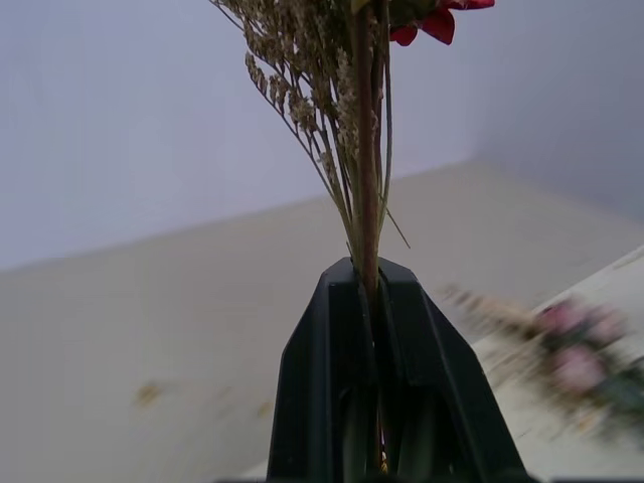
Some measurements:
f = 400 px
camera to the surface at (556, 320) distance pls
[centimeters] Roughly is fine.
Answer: 35 centimeters
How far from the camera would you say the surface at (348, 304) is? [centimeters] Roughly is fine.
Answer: 8 centimeters
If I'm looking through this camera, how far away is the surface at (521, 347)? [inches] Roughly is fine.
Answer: 16 inches
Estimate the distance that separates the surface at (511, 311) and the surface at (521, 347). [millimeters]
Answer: 61 millimeters
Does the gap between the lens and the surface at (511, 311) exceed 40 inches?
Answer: no
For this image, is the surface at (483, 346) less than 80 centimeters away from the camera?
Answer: yes
